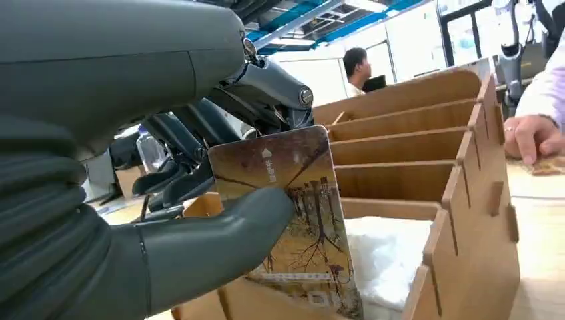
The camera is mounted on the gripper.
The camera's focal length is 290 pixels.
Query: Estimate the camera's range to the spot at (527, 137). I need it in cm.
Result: 40.7 centimetres
